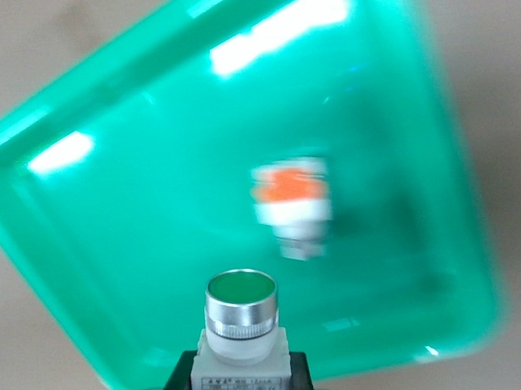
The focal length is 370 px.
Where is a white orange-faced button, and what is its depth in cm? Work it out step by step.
Pixel: (290, 196)
Edges: (286, 162), (301, 260)
Apparent size = sqrt((301 - 286)**2 + (260 - 162)**2) = 99 px
True size ~ 6.6 cm
Distance = focal length * true size / apparent size = 370 * 6.6 / 99 = 24.7 cm
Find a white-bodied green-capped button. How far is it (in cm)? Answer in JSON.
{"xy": [239, 328], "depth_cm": 12.8}
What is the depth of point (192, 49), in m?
0.22
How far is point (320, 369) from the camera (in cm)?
29.1
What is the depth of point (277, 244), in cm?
27.2
